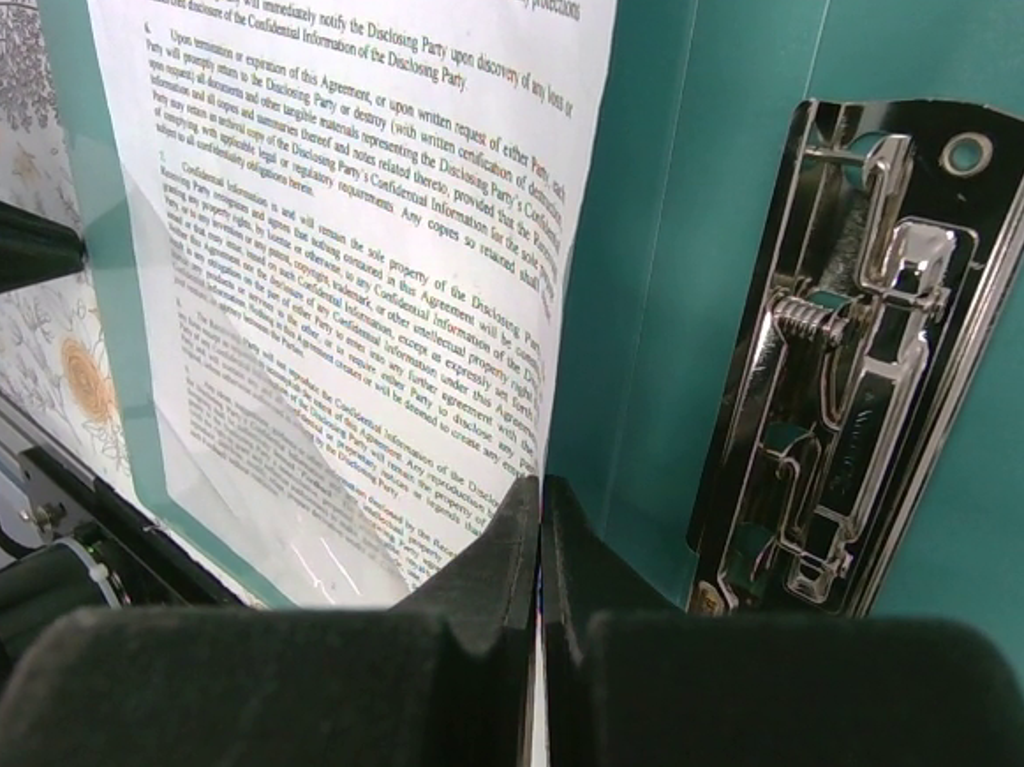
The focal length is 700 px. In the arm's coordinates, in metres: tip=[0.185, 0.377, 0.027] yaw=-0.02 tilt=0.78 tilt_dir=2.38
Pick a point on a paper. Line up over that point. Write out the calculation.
Paper: pixel (355, 150)
Where the gripper would land: (565, 478)
Offset right in the image ≈ -0.056 m
Offset up in the image ≈ 0.069 m
Image right, in the arm's axes = (cos(yaw), sin(yaw)) = (cos(-0.02), sin(-0.02)) = (1.000, -0.020)
Image up, in the arm's axes = (-sin(yaw), cos(yaw)) = (0.020, 1.000)
Move = offset right × image right + offset up × image up = -0.056 × (1.000, -0.020) + 0.069 × (0.020, 1.000) = (-0.055, 0.070) m
Target = tip + move = (0.185, 0.377) + (-0.055, 0.070) = (0.130, 0.447) m
Length of the move = √((-0.055)² + 0.070²) = 0.089 m
Lined up already (within 0.02 m)? 0.089 ≥ 0.02, so no
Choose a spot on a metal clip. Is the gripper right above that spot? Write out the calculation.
Metal clip: pixel (906, 207)
Where the gripper would land: (565, 478)
Offset right in the image ≈ 0.060 m
Offset up in the image ≈ 0.062 m
Image right, in the arm's axes = (cos(yaw), sin(yaw)) = (cos(-0.02), sin(-0.02)) = (1.000, -0.020)
Image up, in the arm's axes = (-sin(yaw), cos(yaw)) = (0.020, 1.000)
Move = offset right × image right + offset up × image up = 0.060 × (1.000, -0.020) + 0.062 × (0.020, 1.000) = (0.061, 0.061) m
Target = tip + move = (0.185, 0.377) + (0.061, 0.061) = (0.246, 0.438) m
Length of the move = √(0.061² + 0.061²) = 0.086 m
Lined up (within 0.02 m)? 0.086 ≥ 0.02, so no
